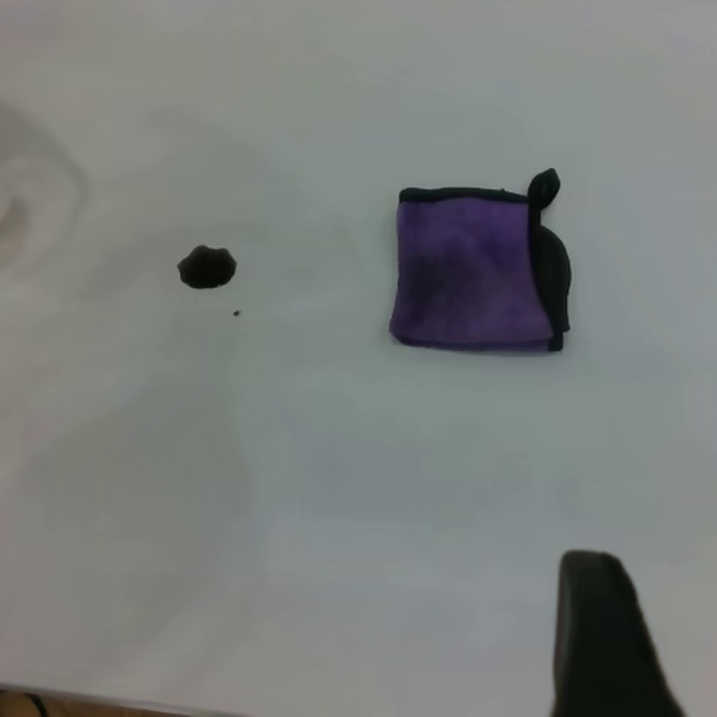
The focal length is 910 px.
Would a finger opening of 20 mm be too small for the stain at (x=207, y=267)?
yep

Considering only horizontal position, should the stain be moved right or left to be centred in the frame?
right

